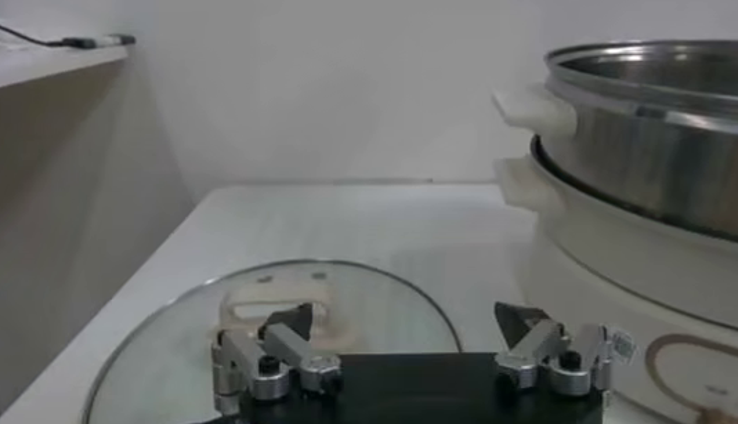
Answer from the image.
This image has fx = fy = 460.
Input: Tell me by how much pixel column 507, row 137 is farther from the camera than pixel column 545, row 86.
Output: Around 30.7 centimeters
Input: Tell me by how much pixel column 134, row 7 is farther from the camera than pixel column 708, row 258.
Output: Around 36.1 centimeters
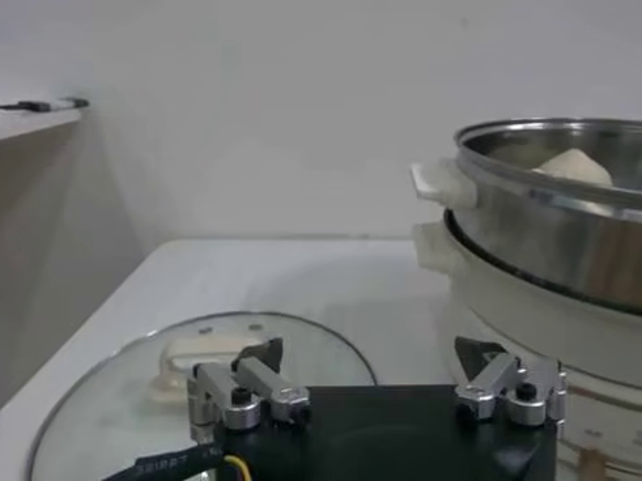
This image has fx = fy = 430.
Input: Tell me by how much pixel column 305, row 156 is farther from the camera than pixel column 625, row 344.
Output: Around 40.4 centimeters
Input: Tell me by how much pixel column 102, row 297 is farther from the camera than pixel column 243, row 409.
Output: Around 60.2 centimeters
